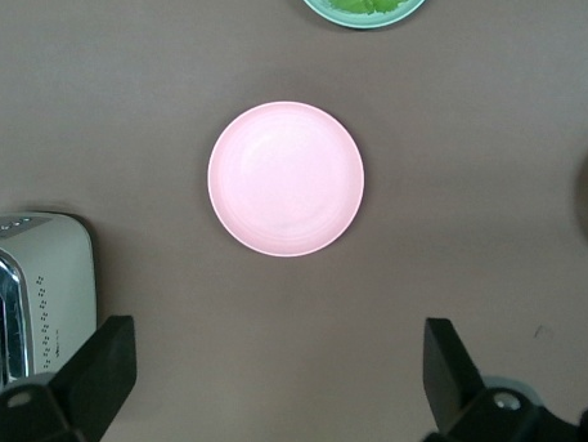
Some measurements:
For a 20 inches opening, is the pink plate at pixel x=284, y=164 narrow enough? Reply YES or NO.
YES.
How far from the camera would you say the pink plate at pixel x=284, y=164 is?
63.8 centimeters.
